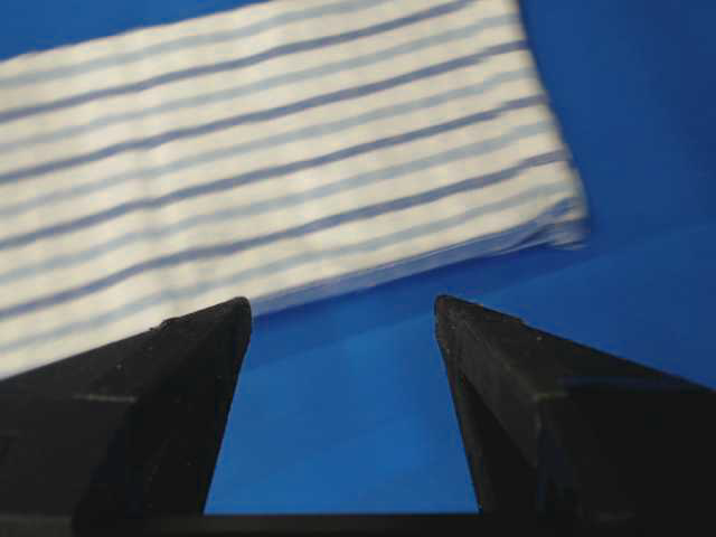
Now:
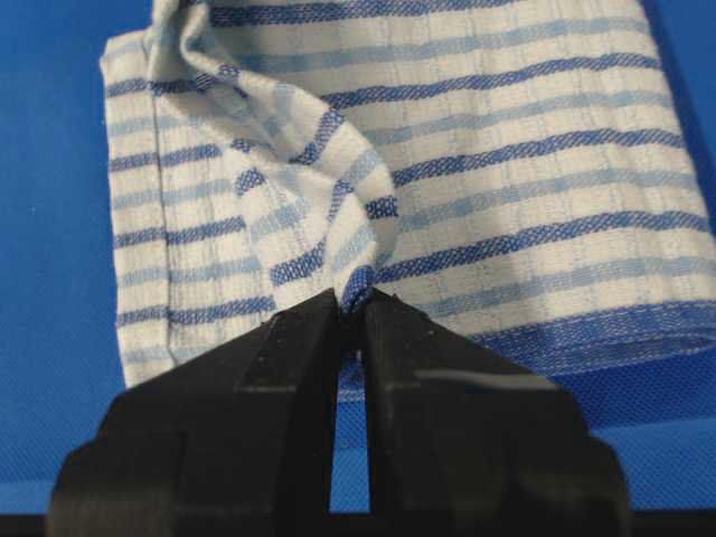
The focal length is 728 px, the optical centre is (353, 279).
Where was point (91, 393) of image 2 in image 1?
out of view
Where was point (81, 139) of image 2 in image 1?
out of view
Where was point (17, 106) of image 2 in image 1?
out of view
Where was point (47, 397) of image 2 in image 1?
out of view
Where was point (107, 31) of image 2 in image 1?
out of view
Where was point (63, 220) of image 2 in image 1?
out of view
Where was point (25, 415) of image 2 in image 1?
out of view
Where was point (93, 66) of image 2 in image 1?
out of view
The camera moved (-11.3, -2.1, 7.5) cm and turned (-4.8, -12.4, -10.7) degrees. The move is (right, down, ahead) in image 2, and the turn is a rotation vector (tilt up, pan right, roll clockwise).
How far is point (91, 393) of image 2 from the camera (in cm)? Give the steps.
Match in image 1: out of view, so can't triangulate
Estimated depth ≈ 23.1 cm
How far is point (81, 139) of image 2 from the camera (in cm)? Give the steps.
Match in image 1: out of view, so can't triangulate
Estimated depth ≈ 25.7 cm
